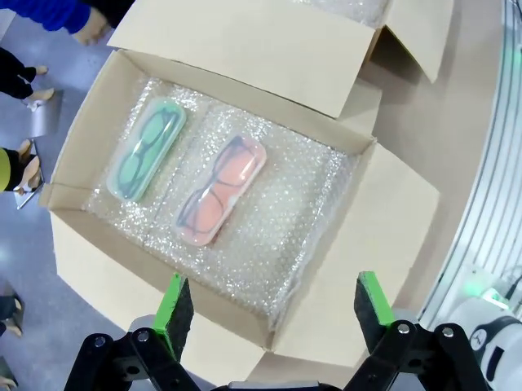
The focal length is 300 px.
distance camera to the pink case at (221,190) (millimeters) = 409
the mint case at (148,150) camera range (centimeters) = 42
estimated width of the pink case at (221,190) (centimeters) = 5
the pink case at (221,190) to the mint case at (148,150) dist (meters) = 0.13
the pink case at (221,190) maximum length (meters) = 0.17
